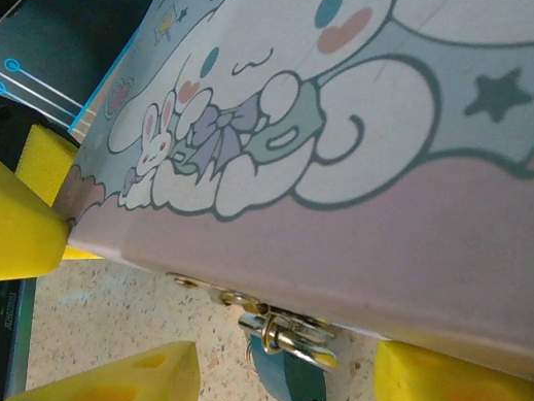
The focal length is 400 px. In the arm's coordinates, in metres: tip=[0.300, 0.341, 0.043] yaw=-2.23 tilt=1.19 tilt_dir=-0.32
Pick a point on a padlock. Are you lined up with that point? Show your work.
Padlock: pixel (292, 373)
Going straight down, the gripper lands at: (285, 361)
Gap right in the picture ≈ -0.010 m
Gap up in the picture ≈ 0.002 m
Picture right, in the arm's axes = (cos(yaw), sin(yaw)) = (cos(-2.23), sin(-2.23)) = (-0.612, -0.790)
Picture up, in the arm's axes = (-sin(yaw), cos(yaw)) = (0.790, -0.612)
Move = gap right × picture right + gap up × picture up = -0.010 × (-0.612, -0.790) + 0.002 × (0.790, -0.612) = (0.008, 0.007) m
Target = tip + move = (0.300, 0.341) + (0.008, 0.007) = (0.308, 0.348) m
Length of the move = √(0.008² + 0.007²) = 0.011 m
Lined up (within 0.02 m)? 0.011 < 0.02, so yes
